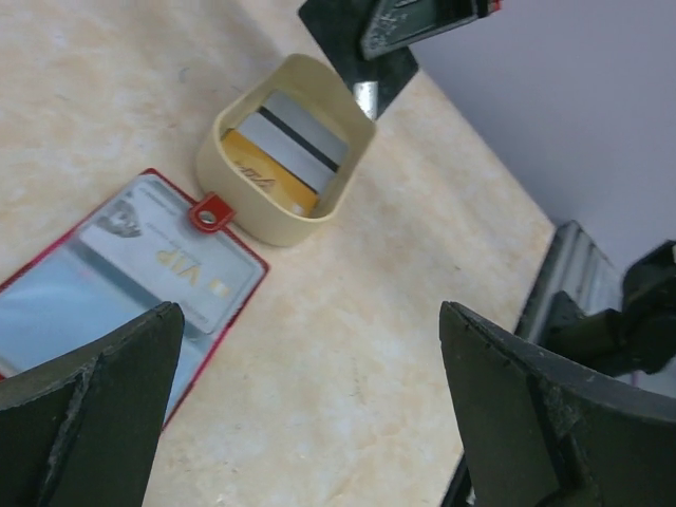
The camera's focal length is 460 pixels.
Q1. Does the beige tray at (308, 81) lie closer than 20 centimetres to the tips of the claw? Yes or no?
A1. no

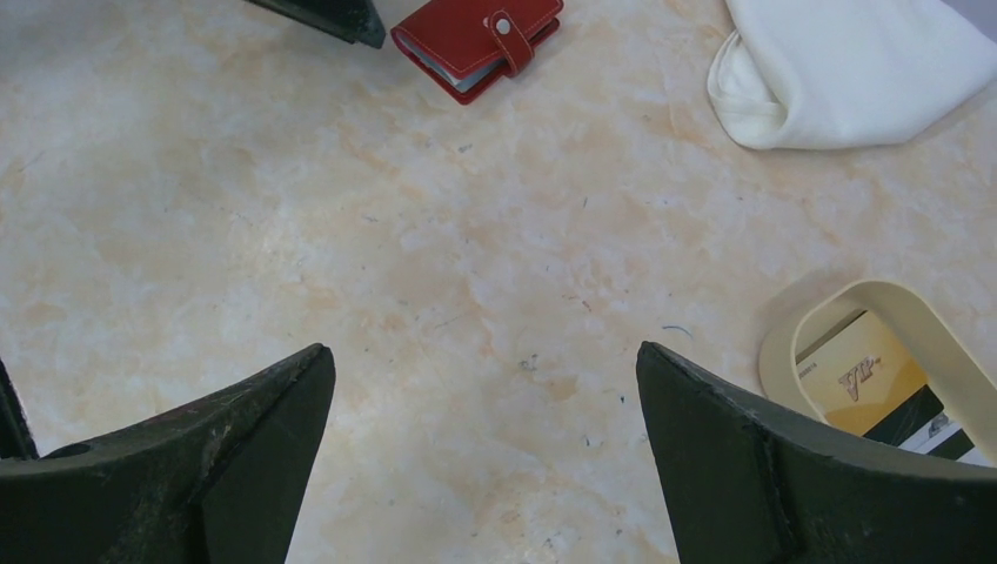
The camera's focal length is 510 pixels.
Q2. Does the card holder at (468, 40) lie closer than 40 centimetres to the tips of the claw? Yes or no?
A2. yes

